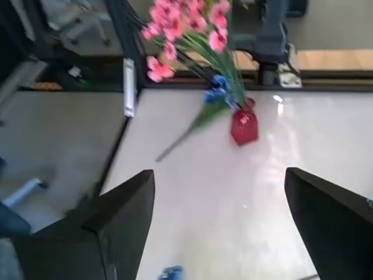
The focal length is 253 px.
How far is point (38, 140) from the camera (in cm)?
185.8
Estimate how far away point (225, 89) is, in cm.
66.1
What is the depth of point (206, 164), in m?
0.57
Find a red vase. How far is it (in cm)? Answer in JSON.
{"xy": [244, 127], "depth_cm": 55.3}
